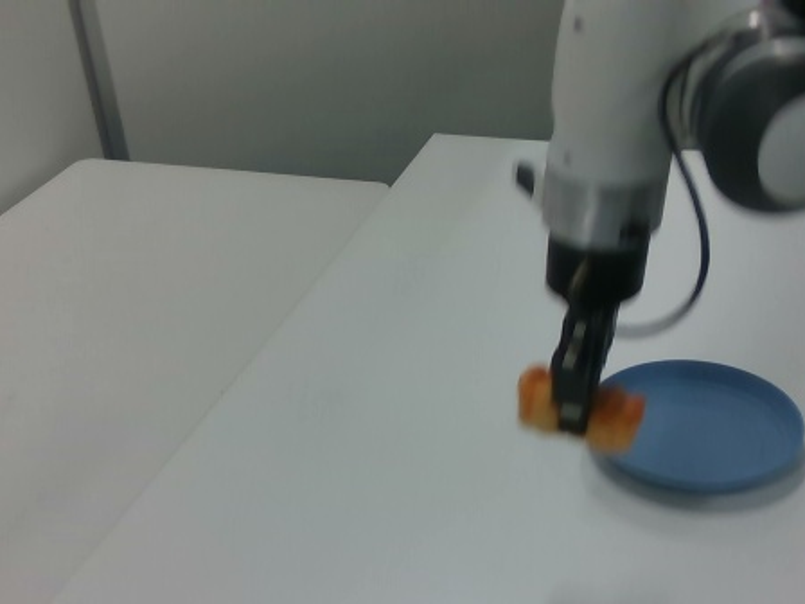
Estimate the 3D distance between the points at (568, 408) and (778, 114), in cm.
30.7
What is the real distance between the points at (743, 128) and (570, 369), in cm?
22.8
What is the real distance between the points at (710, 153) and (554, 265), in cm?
16.7
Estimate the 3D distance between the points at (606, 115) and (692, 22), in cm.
7.9
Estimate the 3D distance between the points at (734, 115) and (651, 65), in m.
0.073
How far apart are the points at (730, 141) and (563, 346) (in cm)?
23.7
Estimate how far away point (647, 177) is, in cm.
75.6
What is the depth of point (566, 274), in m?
0.817
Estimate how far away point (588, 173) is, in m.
0.755
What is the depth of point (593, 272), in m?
0.805
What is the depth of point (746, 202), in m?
0.692
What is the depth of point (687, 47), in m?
0.720
